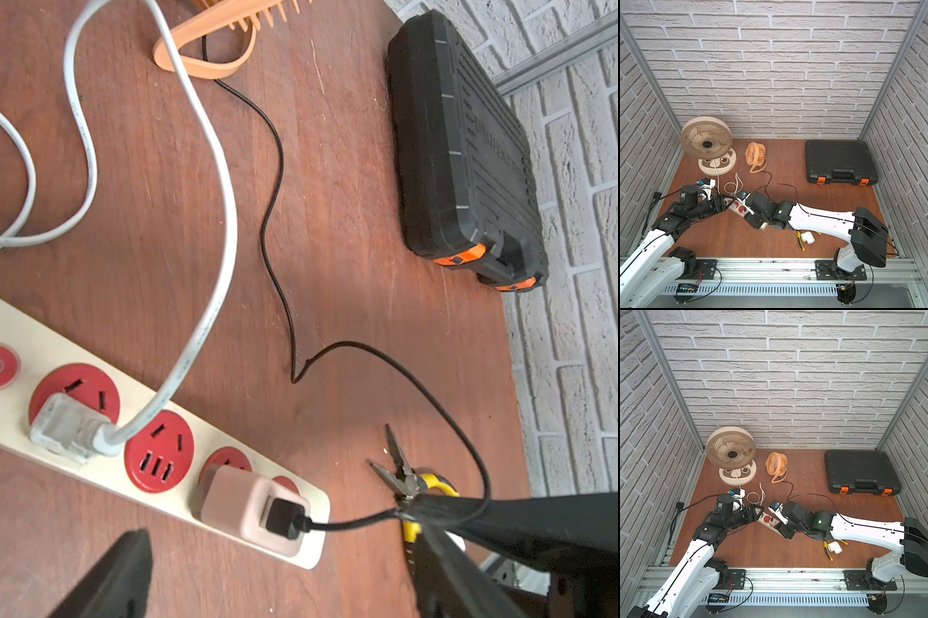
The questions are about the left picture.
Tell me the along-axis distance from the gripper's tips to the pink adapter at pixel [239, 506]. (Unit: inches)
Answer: 2.4 inches
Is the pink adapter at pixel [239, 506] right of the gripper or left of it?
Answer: left
